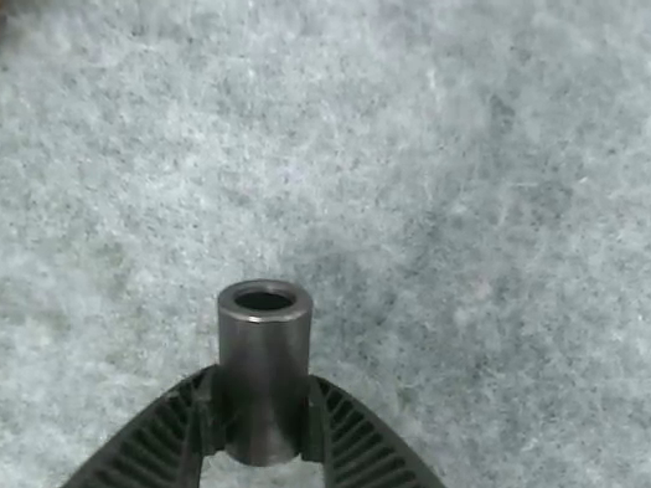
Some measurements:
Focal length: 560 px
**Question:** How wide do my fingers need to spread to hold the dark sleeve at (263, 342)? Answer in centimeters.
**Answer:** 1.7 cm

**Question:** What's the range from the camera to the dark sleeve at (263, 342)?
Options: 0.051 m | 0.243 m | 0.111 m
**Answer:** 0.111 m

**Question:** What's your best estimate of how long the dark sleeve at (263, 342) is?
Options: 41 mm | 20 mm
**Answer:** 41 mm

